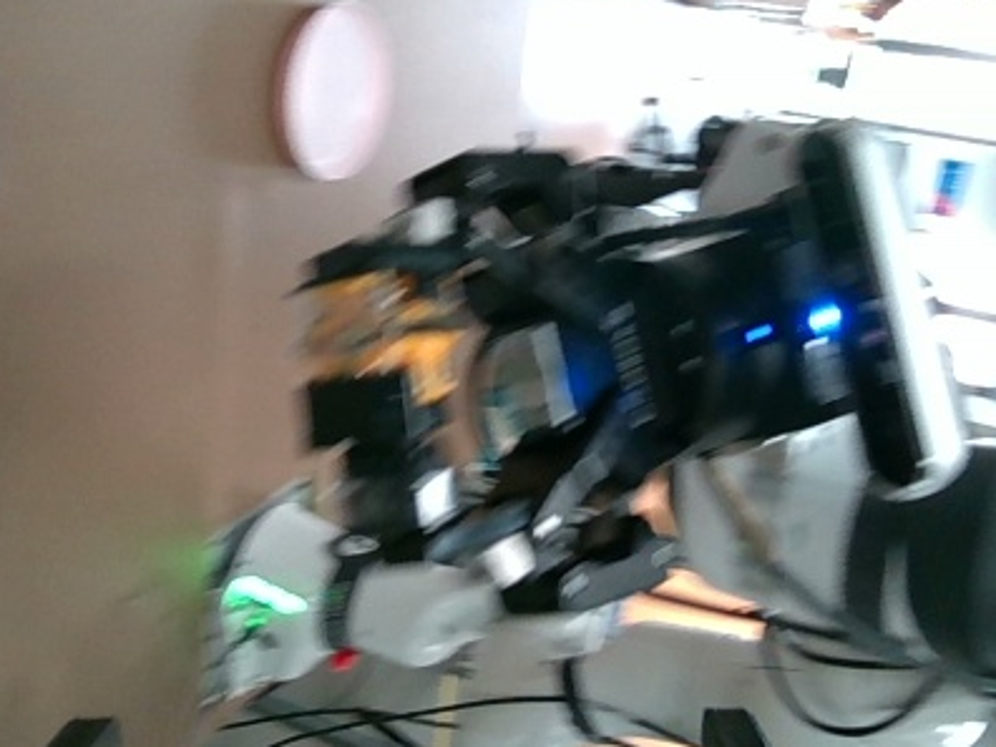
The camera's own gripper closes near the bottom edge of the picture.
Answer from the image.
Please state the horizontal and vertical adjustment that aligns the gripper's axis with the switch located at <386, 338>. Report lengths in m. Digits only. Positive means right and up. (-0.02, 0.06)
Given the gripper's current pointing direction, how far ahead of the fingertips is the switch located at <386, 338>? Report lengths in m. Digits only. 0.17
